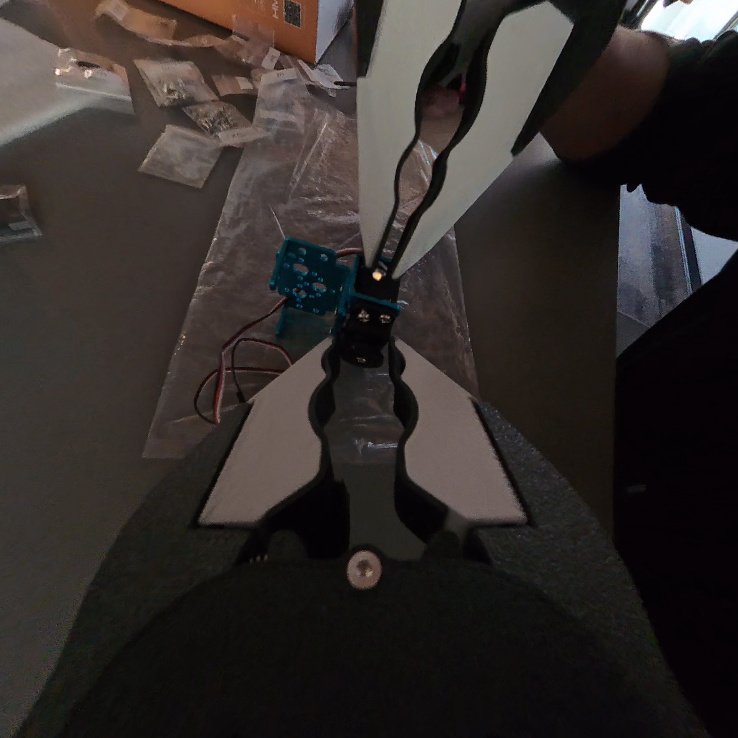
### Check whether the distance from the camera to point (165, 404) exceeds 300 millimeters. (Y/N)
N

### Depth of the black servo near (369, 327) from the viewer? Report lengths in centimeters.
It's roughly 13.9 centimeters from the lens.

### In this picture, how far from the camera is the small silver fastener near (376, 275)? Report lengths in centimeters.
Depth: 14.0 centimeters.

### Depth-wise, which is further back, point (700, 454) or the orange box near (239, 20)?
I'd go with the orange box near (239, 20).

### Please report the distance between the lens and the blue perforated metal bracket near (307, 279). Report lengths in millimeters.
154 millimeters.

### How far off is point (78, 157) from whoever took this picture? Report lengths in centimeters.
19.9 centimeters or so.

